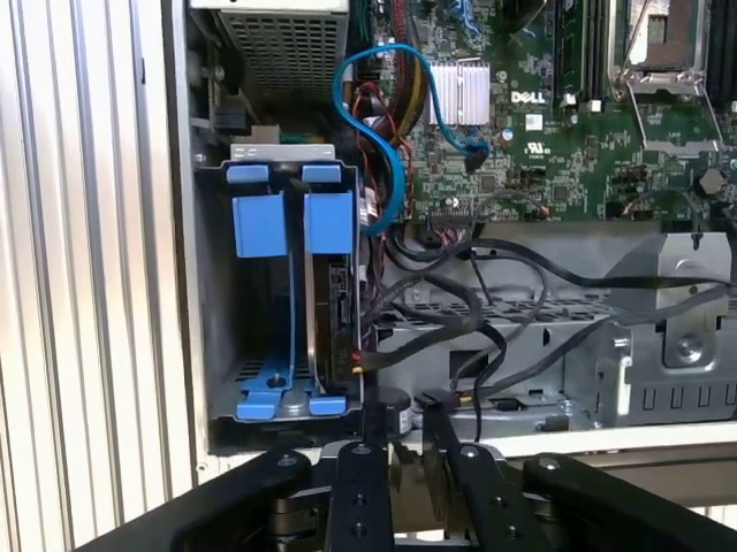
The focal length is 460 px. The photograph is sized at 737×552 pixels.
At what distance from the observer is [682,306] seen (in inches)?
9.55

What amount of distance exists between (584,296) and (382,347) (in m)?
0.188

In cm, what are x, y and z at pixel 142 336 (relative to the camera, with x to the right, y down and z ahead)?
(-16.9, 4.1, 34.1)

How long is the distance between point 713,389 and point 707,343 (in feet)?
0.100

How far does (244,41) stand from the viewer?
0.676ft

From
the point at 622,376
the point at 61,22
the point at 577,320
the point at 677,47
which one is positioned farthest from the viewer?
the point at 677,47

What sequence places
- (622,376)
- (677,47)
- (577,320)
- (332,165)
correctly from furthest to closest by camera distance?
(677,47) → (577,320) → (622,376) → (332,165)

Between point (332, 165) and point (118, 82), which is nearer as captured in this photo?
point (332, 165)

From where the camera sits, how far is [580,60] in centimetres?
30.9

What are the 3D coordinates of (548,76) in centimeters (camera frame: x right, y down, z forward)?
(13.5, -15.3, 33.6)

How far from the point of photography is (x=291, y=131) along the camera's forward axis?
316mm

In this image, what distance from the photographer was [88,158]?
32.3 centimetres

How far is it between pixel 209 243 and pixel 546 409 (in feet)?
0.661

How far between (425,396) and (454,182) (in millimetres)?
161

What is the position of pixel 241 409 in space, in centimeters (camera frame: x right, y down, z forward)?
(-5.5, 5.6, 19.8)

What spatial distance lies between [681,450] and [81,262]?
388mm

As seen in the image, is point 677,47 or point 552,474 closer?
point 552,474

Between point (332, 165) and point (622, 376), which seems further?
point (622, 376)

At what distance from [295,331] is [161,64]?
0.756 feet

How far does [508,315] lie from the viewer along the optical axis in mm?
296

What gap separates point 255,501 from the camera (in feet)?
0.319

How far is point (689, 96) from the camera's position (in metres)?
0.347

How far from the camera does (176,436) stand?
35.1 cm
